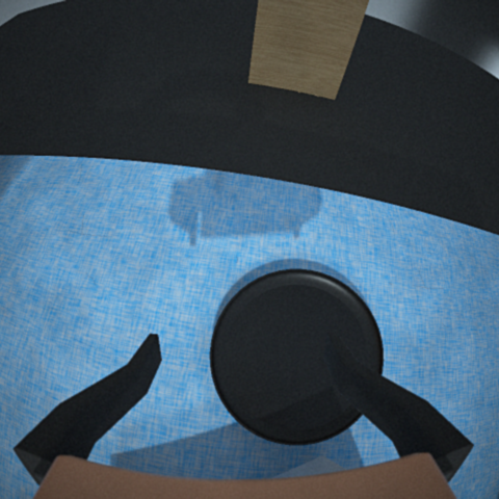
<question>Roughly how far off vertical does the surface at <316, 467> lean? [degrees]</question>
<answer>0</answer>
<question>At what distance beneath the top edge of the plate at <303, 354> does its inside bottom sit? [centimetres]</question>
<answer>0.8</answer>
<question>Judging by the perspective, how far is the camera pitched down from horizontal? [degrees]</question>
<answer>63</answer>
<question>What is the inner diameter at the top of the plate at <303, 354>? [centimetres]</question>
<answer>13.7</answer>
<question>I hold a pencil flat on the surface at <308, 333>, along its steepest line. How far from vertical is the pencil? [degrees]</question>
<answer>90</answer>
